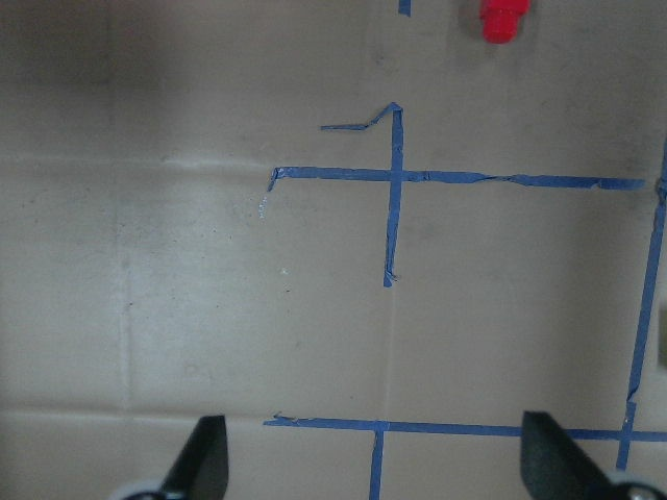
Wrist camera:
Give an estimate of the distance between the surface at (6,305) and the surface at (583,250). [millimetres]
I get 542 mm.
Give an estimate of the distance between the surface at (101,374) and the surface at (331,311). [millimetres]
I get 233 mm.
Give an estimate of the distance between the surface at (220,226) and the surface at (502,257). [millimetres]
I get 260 mm.
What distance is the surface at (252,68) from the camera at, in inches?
Its depth is about 16.4 in.
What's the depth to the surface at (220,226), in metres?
0.440 m or so.
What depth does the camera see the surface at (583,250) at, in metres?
0.438 m or so.
